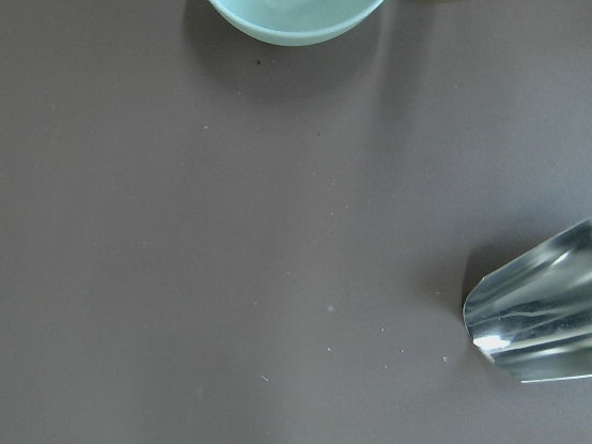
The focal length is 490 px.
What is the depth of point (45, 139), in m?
0.349
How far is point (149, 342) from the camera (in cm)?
33.8
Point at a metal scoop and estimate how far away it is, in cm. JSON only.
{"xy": [529, 310], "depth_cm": 30.6}
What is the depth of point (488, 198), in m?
0.331
